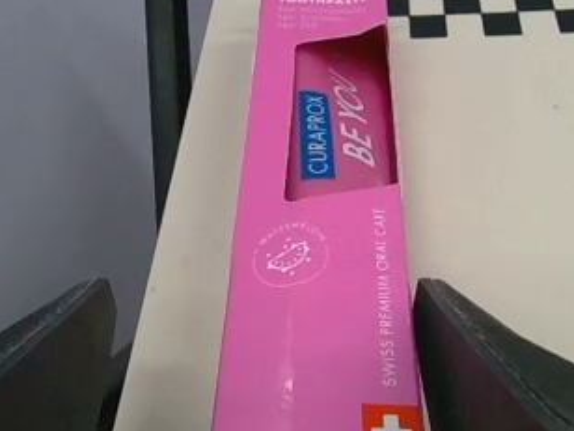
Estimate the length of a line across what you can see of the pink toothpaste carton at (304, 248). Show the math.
True size ≈ 3.4 cm
Edge pixels: (234, 251), (405, 245)
Size in pixels = sqrt((405 - 234)^2 + (251 - 245)^2) = 171 px
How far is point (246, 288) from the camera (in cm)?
14.1
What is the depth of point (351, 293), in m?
0.14
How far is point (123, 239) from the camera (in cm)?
45.7
